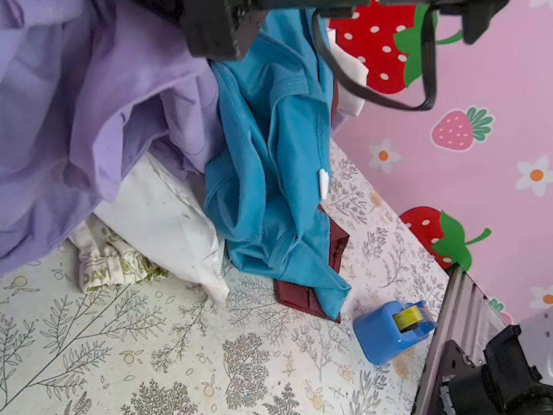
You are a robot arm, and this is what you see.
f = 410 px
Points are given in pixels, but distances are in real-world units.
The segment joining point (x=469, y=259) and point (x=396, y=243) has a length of 17.9 centimeters.
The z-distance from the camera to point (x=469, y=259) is 74.1 centimeters.
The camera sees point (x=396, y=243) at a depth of 66.3 centimeters.
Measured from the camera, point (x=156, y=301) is 36.5 centimeters away.
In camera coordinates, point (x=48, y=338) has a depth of 30.0 centimeters.
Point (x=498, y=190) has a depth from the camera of 67.9 centimeters.
